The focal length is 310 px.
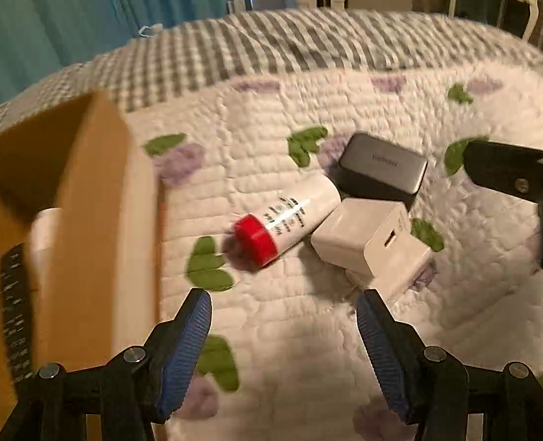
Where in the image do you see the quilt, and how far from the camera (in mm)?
(309, 354), 184 mm

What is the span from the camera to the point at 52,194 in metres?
0.235

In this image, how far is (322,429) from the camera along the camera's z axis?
158mm

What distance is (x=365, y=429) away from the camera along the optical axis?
0.504 feet

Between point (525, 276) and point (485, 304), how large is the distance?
3.5 centimetres

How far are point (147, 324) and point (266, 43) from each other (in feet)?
1.077

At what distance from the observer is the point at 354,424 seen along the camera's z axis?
15.7cm

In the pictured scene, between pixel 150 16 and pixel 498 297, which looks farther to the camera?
pixel 150 16

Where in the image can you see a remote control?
(16, 314)

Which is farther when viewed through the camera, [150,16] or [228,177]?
[150,16]

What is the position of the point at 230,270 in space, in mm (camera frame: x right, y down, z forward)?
(-29, 35, 213)

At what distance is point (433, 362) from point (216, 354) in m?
0.151

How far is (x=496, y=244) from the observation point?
17.5cm

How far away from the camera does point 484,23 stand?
134.2cm

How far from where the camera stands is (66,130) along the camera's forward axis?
0.579 ft

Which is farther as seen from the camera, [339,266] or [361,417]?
[339,266]

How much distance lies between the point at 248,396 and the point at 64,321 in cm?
12.3

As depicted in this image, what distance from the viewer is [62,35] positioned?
1.049 meters

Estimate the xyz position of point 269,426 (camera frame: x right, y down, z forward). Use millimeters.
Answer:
(-3, 130, 162)
